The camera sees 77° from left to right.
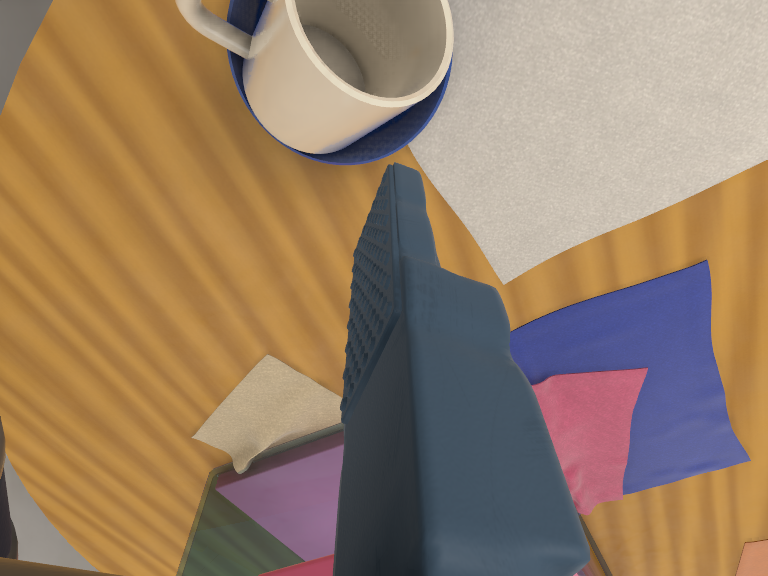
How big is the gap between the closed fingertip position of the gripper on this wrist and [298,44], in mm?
90

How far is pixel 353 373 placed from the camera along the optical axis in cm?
9.6

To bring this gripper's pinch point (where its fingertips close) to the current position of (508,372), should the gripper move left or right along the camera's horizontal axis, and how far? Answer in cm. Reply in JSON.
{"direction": "right", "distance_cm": 2.3}

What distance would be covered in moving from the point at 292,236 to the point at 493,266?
158 millimetres

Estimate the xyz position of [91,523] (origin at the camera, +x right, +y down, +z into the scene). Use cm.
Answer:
(-35.9, 28.9, 59.6)

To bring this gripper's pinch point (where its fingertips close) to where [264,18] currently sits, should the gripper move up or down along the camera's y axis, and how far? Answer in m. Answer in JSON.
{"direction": "up", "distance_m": 0.095}

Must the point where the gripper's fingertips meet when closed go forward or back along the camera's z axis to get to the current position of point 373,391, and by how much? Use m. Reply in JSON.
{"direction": "back", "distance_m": 0.060}

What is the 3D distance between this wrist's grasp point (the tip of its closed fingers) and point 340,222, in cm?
22.1

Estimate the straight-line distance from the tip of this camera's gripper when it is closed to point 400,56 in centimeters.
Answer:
14.9

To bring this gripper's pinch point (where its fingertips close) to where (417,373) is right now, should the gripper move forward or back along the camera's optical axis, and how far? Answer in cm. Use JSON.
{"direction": "back", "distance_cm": 7.8}

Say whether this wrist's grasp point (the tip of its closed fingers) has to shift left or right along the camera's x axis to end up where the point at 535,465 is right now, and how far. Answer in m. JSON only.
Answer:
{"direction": "right", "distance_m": 0.023}

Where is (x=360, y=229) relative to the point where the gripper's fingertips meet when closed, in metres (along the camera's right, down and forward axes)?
(-0.013, -0.021, 0.222)

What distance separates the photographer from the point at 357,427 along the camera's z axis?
0.285 ft

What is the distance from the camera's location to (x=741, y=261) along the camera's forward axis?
0.383 m

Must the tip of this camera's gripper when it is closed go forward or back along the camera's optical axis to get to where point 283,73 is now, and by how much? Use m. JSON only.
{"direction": "forward", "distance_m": 0.068}

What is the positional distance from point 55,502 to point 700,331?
2.343 feet

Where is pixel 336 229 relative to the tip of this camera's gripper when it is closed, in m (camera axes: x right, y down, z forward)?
(-0.031, -0.021, 0.222)

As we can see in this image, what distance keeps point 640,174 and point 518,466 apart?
0.342m

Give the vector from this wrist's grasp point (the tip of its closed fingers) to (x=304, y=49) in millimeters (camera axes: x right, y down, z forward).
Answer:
(-26, -69, 45)

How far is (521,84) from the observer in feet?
1.003
